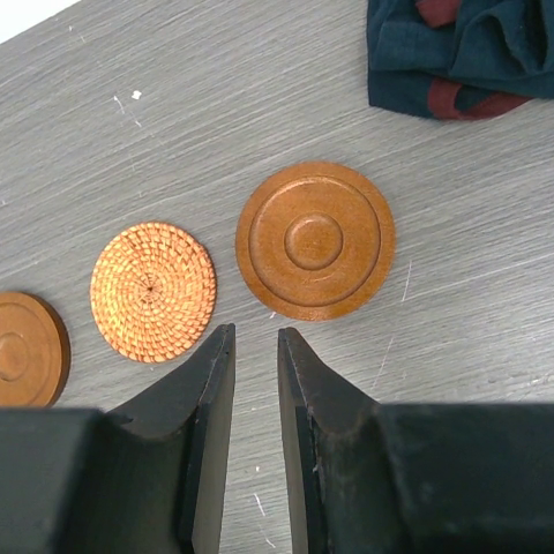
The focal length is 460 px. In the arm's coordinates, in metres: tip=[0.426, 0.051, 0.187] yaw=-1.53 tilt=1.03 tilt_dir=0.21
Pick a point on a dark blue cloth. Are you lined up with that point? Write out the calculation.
Dark blue cloth: at (540, 49)
Spot straight below the gripper: (327, 339)
Gap right in the image ~ 0.123 m
Gap up in the image ~ 0.148 m
Image right, in the arm's axes = (cos(yaw), sin(yaw)) = (cos(-1.53), sin(-1.53)) = (0.041, -0.999)
Image up, in the arm's axes = (-sin(yaw), cos(yaw)) = (0.999, 0.041)
Move = gap right * image right + gap up * image up = 0.123 * (0.041, -0.999) + 0.148 * (0.999, 0.041) = (0.153, -0.117) m
Target = tip + move = (0.426, 0.051) + (0.153, -0.117) = (0.579, -0.066) m
Length of the move = sqrt(0.153**2 + (-0.117)**2) = 0.193 m
Lined up (within 0.02 m)? 0.193 >= 0.02, so no
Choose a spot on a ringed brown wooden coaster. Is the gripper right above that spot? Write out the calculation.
Ringed brown wooden coaster: at (315, 247)
Spot straight below the gripper: (327, 339)
Gap right in the image ~ -0.005 m
Gap up in the image ~ 0.062 m
Image right, in the arm's axes = (cos(yaw), sin(yaw)) = (cos(-1.53), sin(-1.53)) = (0.041, -0.999)
Image up, in the arm's axes = (-sin(yaw), cos(yaw)) = (0.999, 0.041)
Move = gap right * image right + gap up * image up = -0.005 * (0.041, -0.999) + 0.062 * (0.999, 0.041) = (0.062, 0.008) m
Target = tip + move = (0.426, 0.051) + (0.062, 0.008) = (0.488, 0.059) m
Length of the move = sqrt(0.062**2 + 0.008**2) = 0.063 m
Lined up (within 0.02 m)? 0.063 >= 0.02, so no
